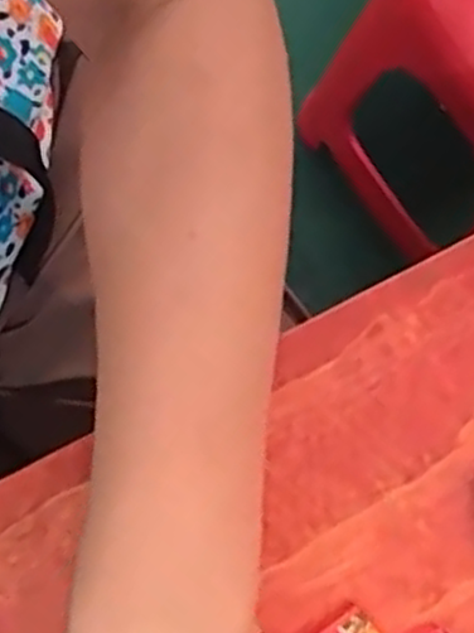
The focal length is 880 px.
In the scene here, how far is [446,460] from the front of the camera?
323 millimetres

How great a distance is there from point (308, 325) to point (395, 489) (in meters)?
0.07

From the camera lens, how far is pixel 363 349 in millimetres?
333

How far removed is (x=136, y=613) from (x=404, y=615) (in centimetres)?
12.1

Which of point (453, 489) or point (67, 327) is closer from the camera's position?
point (453, 489)

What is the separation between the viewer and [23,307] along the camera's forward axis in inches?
15.92

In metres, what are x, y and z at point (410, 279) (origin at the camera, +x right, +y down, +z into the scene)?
(0.065, -0.014, 0.332)

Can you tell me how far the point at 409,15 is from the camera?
2.340ft

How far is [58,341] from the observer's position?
403 mm

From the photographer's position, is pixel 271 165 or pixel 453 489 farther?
pixel 453 489

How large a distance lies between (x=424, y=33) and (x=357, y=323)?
1.452ft

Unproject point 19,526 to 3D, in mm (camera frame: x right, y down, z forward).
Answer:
(-77, 74, 315)

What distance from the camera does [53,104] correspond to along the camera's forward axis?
403 millimetres

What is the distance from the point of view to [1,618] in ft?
1.02

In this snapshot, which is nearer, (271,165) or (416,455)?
(271,165)

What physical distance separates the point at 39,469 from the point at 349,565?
0.12 metres

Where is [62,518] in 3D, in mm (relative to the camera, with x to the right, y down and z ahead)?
(-62, 72, 316)

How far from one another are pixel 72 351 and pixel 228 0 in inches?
7.31

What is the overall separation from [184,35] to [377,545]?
18.7cm

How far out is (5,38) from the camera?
381 millimetres

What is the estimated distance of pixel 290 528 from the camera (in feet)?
1.05

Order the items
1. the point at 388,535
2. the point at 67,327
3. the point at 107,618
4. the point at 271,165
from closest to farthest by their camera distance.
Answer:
the point at 107,618 → the point at 271,165 → the point at 388,535 → the point at 67,327

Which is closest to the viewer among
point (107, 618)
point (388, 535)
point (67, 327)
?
point (107, 618)
